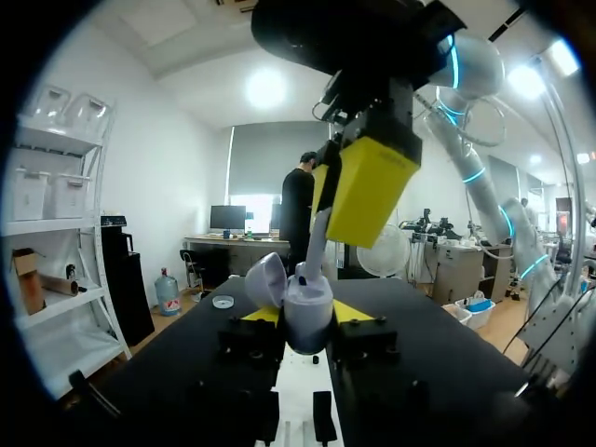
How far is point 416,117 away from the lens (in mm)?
2261

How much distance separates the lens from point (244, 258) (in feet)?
7.770

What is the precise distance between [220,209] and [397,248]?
209.3 centimetres

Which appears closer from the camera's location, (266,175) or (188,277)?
(188,277)

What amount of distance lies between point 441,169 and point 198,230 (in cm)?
380.8

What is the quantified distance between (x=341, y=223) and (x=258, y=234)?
229.8 cm

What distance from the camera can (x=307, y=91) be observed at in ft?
6.584

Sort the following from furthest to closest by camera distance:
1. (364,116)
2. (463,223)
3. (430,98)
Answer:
(463,223), (430,98), (364,116)

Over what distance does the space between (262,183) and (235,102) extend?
1.260m

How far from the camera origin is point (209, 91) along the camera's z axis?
175.7 centimetres

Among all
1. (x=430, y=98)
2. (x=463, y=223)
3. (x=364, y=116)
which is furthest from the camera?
(x=463, y=223)

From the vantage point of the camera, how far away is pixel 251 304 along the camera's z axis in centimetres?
49.6

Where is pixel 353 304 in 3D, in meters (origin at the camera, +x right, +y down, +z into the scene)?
(0.129, 0.213, 0.502)

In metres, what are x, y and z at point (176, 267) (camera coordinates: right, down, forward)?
(-1.578, 0.482, 1.962)

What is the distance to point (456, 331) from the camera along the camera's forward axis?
28.8cm

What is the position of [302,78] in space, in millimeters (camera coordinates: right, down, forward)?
(-53, -1691, 1752)

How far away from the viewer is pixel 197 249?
222.5 centimetres

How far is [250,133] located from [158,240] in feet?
6.893

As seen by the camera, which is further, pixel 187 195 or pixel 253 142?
pixel 253 142

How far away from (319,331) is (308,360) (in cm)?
24.8

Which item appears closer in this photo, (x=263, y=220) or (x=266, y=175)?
(x=263, y=220)

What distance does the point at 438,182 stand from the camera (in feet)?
8.312

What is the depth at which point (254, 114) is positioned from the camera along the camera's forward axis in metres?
2.479
